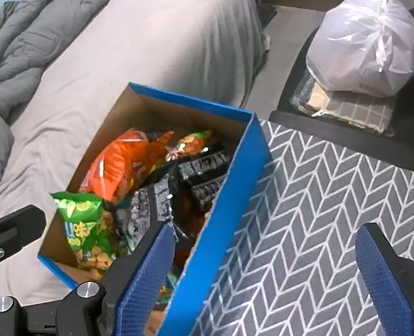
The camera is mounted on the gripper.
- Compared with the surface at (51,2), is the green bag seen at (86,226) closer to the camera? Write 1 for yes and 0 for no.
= 1
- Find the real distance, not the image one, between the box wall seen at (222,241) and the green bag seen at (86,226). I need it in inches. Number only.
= 6.9
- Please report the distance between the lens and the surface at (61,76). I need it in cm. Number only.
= 119.3
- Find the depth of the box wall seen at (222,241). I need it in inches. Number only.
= 15.7
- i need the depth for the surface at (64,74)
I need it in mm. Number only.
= 1189
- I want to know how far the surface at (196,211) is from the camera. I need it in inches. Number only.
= 15.0
